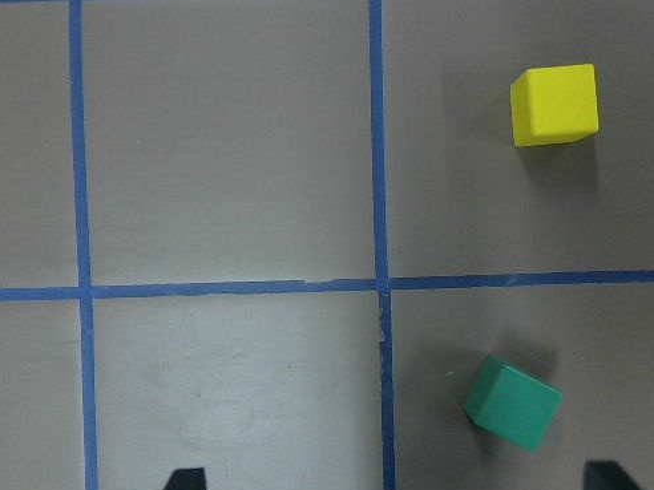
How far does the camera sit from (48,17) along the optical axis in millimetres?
494

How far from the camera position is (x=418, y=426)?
492mm

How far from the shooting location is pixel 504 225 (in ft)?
1.608

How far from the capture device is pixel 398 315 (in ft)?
1.612

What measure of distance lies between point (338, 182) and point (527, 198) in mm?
152

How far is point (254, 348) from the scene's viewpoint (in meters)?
0.493

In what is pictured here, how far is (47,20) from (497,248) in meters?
0.401

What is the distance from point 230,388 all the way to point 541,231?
28.0 cm

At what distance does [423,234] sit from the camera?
49.1 cm

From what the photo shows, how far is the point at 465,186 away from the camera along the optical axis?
490 millimetres

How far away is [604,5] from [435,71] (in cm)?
14.5

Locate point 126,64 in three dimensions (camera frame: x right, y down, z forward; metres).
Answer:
(-0.158, -0.143, 0.493)

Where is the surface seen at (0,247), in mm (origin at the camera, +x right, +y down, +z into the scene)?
(-259, 2, 496)

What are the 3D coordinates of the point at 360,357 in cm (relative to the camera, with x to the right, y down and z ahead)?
(2.7, 9.1, 49.2)

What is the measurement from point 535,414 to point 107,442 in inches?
13.13

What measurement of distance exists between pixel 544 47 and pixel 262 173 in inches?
9.70

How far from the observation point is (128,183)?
1.621 feet

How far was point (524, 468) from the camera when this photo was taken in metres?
0.491
